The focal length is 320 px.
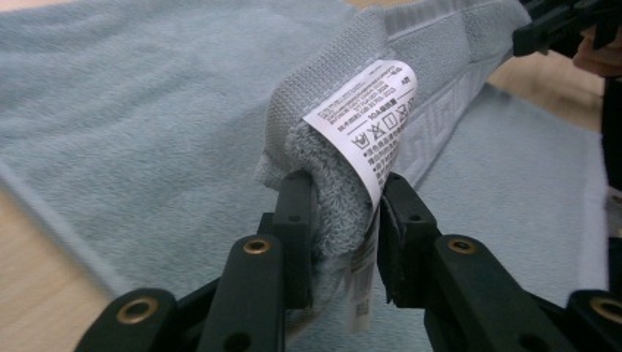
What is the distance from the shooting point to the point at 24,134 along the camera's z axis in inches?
6.66

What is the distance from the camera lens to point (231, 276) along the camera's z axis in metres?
0.062

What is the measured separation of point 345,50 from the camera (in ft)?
0.382

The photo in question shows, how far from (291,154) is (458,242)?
0.169ft

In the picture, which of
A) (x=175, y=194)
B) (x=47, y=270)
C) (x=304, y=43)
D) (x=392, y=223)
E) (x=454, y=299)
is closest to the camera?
(x=454, y=299)

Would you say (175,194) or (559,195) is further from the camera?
(559,195)

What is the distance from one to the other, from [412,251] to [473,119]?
0.807 feet

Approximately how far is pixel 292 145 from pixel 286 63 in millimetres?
201

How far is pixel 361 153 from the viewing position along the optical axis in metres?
0.091

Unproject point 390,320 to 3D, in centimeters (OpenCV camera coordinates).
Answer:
(3.8, 6.8, 15.0)

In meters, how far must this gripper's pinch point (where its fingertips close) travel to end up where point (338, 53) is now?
0.052

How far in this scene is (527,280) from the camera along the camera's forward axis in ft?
0.594

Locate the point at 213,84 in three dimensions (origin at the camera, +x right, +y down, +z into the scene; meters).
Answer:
(-0.072, -0.068, 0.234)

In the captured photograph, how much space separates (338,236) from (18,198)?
15.2 cm

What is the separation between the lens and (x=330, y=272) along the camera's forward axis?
0.308ft

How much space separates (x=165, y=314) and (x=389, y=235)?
0.055 m

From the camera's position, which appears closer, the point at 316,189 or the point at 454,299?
the point at 454,299

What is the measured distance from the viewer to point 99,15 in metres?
0.263

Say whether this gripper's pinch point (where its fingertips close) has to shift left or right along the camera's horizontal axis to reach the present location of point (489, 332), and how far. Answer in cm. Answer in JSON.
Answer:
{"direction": "right", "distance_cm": 1.8}

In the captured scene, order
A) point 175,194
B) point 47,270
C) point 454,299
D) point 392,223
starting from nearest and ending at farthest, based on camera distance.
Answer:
point 454,299 → point 392,223 → point 47,270 → point 175,194

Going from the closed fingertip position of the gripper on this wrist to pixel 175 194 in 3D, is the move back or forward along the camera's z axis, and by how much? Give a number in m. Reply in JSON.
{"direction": "forward", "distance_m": 0.052}

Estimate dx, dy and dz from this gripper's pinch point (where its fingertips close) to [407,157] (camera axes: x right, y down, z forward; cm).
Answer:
(5.6, -2.0, 10.5)

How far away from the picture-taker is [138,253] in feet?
0.465

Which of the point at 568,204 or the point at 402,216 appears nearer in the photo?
the point at 402,216

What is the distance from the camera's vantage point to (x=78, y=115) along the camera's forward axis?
18.6cm

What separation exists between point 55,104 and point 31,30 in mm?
91

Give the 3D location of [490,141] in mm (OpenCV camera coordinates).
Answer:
(150, -29, 265)
